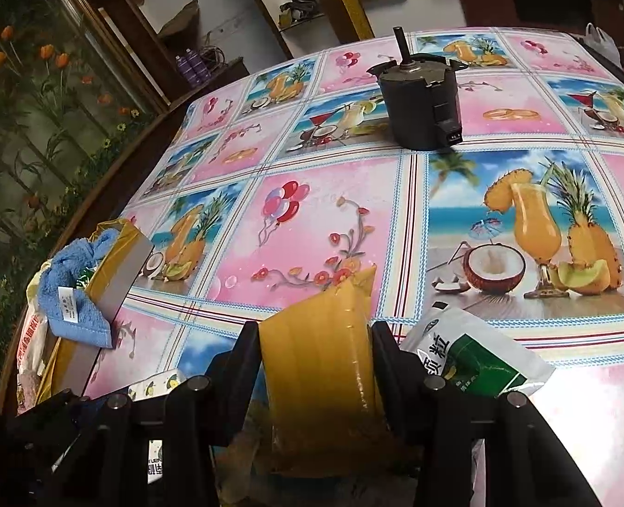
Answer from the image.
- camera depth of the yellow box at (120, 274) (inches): 9.5
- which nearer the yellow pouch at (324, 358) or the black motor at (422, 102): yellow pouch
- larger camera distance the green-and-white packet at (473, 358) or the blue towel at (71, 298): blue towel
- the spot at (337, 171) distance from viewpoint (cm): 21.6
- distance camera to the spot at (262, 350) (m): 0.106
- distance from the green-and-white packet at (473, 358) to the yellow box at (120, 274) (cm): 29.4
